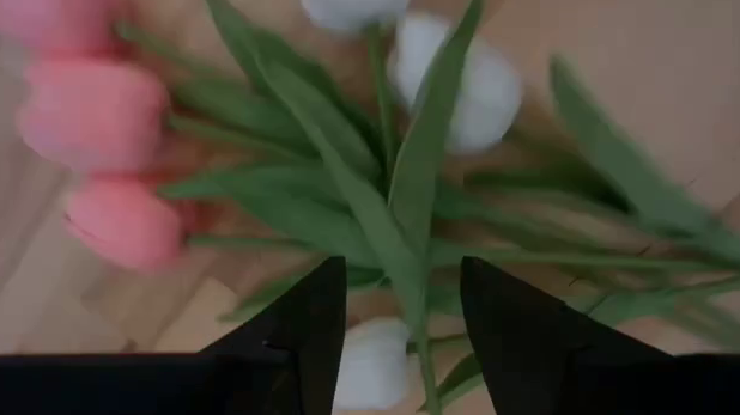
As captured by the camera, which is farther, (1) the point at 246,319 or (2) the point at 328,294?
(1) the point at 246,319

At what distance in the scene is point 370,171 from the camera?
131 millimetres

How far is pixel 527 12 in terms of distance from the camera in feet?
0.432

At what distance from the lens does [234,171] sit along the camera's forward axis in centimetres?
14.0

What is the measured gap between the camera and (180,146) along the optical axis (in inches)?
5.86

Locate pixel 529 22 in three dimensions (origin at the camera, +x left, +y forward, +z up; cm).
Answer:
(-5.5, 13.2, 6.4)

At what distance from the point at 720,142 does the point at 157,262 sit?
0.204 m

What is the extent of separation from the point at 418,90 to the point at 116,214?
107mm

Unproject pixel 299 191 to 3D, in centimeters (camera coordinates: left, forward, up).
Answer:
(2.6, 14.1, 0.6)

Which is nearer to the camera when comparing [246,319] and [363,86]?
[363,86]

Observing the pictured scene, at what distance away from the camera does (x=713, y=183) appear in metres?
0.139

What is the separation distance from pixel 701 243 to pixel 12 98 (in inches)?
10.61

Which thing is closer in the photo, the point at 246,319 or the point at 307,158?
the point at 307,158

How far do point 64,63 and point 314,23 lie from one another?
8.3 centimetres

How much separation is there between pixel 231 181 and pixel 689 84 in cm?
16.2

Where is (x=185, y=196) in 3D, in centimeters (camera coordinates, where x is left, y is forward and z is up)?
(6.6, 13.7, 0.4)

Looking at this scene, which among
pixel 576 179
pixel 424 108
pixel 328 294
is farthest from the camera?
pixel 576 179

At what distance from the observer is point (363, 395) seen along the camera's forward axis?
5.78 inches

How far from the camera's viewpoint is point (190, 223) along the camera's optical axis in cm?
14.6

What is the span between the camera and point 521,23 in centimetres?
13.2

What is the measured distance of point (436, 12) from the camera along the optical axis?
13.3 cm

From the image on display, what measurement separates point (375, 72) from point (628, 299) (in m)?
0.126

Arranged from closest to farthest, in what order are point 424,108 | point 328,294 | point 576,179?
1. point 328,294
2. point 424,108
3. point 576,179
